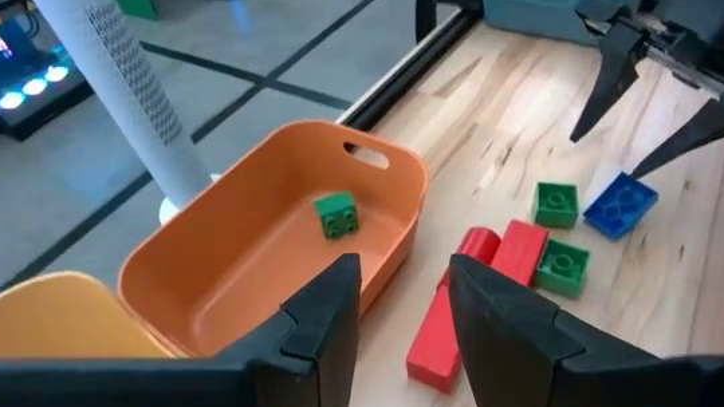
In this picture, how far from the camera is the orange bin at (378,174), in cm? approx. 37.2 centimeters
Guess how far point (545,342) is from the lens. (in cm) approx. 6.3 centimeters
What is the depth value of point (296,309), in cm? approx. 7.4 centimeters
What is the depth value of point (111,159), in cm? approx. 200.3 centimeters
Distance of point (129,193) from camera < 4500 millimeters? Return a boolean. true
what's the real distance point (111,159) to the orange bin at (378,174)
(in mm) approx. 2014 millimeters
